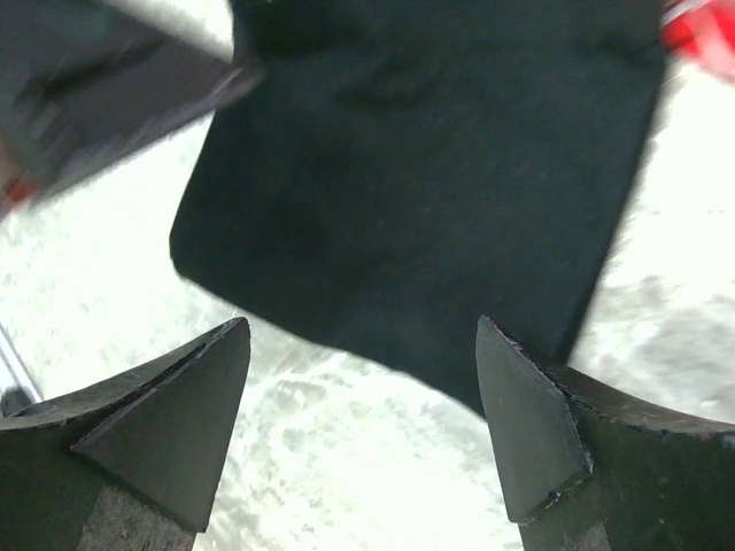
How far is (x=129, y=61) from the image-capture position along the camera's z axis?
0.139m

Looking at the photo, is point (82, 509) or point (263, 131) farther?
point (263, 131)

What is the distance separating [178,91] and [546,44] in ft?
0.535

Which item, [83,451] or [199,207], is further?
[199,207]

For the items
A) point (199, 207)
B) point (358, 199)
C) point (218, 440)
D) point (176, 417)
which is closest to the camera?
point (176, 417)

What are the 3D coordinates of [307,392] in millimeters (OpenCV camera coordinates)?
(-44, 75, 285)

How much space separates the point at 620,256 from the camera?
0.209 m

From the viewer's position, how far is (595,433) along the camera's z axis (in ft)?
0.215

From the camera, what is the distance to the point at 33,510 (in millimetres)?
60

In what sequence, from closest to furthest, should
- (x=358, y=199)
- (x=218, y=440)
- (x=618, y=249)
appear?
(x=218, y=440)
(x=618, y=249)
(x=358, y=199)

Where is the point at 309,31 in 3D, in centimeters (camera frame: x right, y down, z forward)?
(-3.8, -13.8, 25.6)

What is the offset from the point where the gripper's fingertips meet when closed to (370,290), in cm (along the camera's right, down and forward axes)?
(0.2, -0.9, 10.3)

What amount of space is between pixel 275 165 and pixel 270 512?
22.5 cm

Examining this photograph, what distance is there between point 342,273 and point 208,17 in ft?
0.716

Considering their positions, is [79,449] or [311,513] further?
[311,513]

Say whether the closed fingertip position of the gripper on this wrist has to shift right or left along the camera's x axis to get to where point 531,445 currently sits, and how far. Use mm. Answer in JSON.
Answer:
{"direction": "right", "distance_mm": 37}

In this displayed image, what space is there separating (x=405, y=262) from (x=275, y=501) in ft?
0.605

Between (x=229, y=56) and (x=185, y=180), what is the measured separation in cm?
19.0

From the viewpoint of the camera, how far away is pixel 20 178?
5.11 inches

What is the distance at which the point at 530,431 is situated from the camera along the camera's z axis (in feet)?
0.308

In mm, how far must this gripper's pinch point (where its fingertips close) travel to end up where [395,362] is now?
102

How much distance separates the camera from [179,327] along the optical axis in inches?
13.13

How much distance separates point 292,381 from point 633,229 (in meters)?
0.212

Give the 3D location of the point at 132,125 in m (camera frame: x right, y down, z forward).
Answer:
(-0.075, -0.045, 0.138)

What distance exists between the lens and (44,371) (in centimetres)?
41.1

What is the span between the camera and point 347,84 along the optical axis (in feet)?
0.835

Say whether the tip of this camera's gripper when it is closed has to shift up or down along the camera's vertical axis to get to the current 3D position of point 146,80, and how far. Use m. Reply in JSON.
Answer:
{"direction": "up", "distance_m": 0.079}
